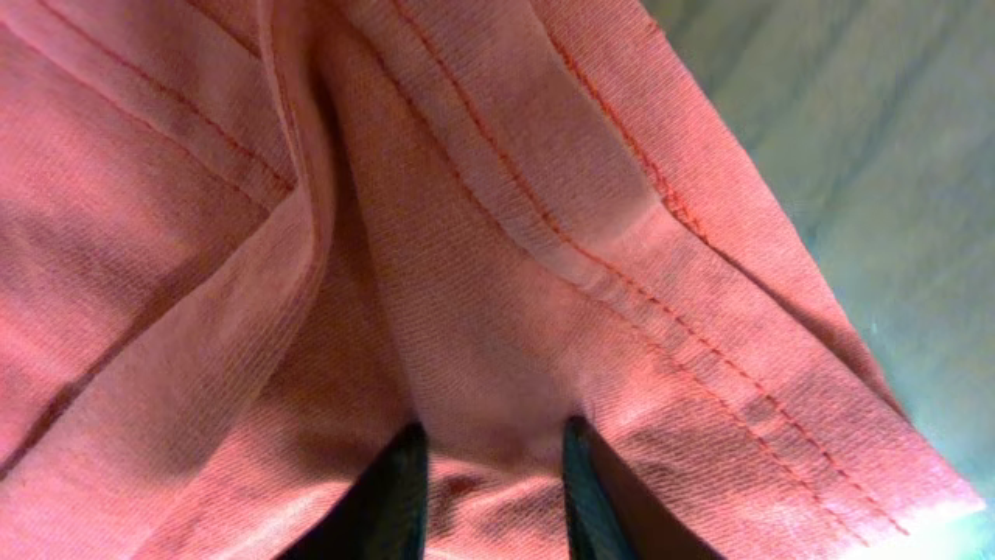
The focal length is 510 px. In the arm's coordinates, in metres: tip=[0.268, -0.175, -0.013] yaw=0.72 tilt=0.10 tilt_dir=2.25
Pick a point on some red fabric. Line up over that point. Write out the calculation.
Red fabric: at (384, 212)
Spot straight below the gripper: (491, 463)
Error right in the image ≈ -0.017 m
Error up in the image ≈ 0.048 m
Image right, in the arm's axes = (cos(yaw), sin(yaw)) = (cos(0.72), sin(0.72)) = (0.752, 0.659)
Image up, in the arm's axes = (-sin(yaw), cos(yaw)) = (-0.659, 0.752)
Move = error right × image right + error up × image up = -0.017 × (0.752, 0.659) + 0.048 × (-0.659, 0.752) = (-0.044, 0.025) m
Target = tip + move = (0.268, -0.175) + (-0.044, 0.025) = (0.224, -0.150) m
Length of the move = √((-0.044)² + 0.025²) = 0.051 m
Already lined up (within 0.02 m)? 0.051 ≥ 0.02, so no
